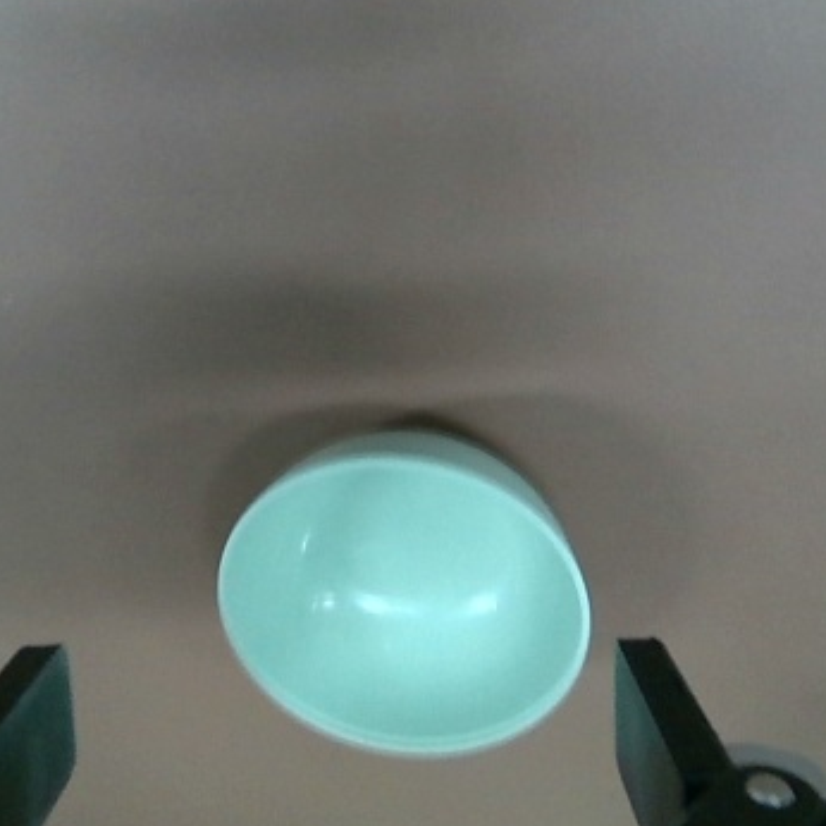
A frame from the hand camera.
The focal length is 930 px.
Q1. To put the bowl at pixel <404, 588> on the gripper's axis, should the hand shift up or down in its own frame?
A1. down

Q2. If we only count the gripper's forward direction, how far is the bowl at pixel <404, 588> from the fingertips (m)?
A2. 0.211 metres

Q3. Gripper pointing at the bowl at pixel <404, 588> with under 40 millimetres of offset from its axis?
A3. no

